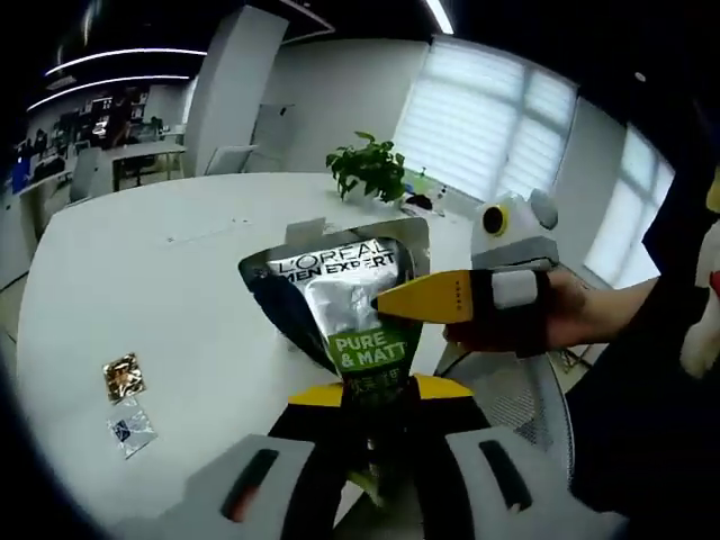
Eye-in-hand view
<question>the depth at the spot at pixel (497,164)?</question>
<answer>1.925 m</answer>
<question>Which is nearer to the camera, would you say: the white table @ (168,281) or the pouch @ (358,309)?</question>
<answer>the pouch</answer>
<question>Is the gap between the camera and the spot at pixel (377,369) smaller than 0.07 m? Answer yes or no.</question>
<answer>no</answer>
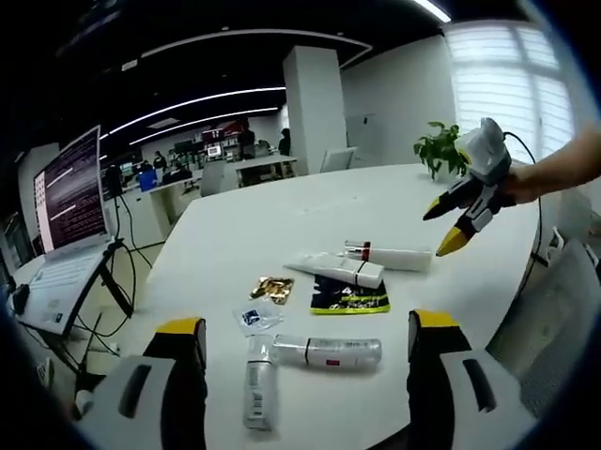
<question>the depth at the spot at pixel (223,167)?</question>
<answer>1.976 m</answer>
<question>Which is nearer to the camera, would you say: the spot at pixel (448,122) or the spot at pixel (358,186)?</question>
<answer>the spot at pixel (358,186)</answer>
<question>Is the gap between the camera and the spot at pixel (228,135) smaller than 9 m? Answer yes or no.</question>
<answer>yes</answer>
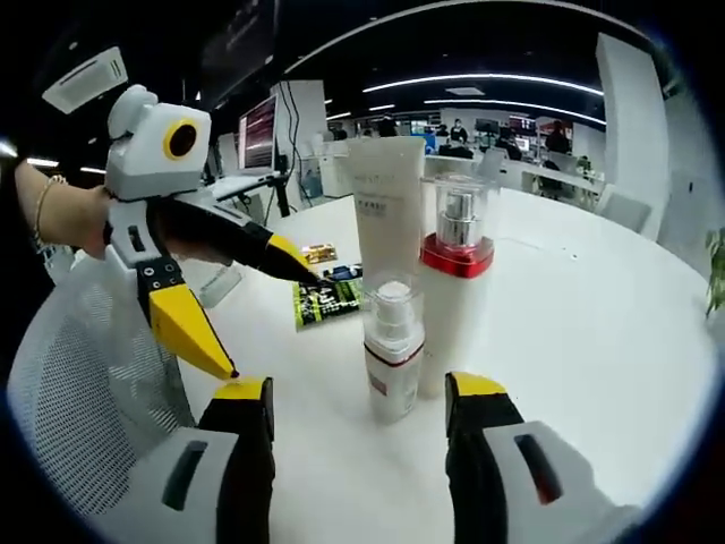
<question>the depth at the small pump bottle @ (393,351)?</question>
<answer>0.116 m</answer>
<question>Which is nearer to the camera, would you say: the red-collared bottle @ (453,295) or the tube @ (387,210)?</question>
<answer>the red-collared bottle</answer>
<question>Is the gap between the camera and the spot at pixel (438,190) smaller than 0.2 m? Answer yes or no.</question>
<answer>yes</answer>
